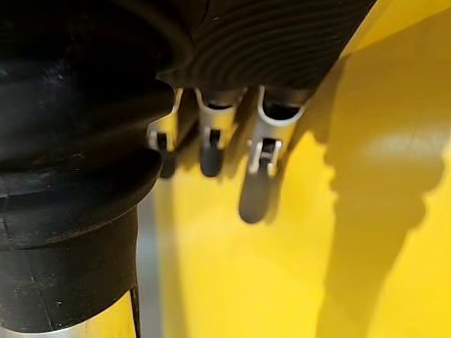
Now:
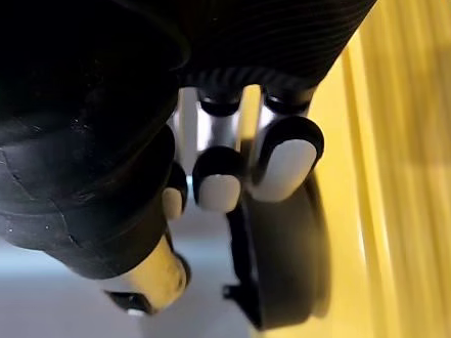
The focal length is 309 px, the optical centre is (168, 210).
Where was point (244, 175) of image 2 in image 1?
moved
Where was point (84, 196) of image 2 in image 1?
on the gripper
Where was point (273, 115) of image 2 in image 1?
on the gripper
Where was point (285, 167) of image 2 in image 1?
moved
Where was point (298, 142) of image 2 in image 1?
moved
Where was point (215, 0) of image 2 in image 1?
on the gripper
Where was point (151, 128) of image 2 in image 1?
on the gripper
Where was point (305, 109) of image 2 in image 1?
on the gripper
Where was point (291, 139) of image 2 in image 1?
moved
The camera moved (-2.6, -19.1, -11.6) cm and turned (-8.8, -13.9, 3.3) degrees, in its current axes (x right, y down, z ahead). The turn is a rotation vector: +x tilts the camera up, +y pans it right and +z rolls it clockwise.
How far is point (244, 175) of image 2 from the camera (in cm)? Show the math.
Same point in image 1: it moved, so can't triangulate
Depth ≈ 13.2 cm
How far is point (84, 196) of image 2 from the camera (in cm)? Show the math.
Same point in image 1: it moves with the camera, so can't triangulate
Depth ≈ 6.7 cm
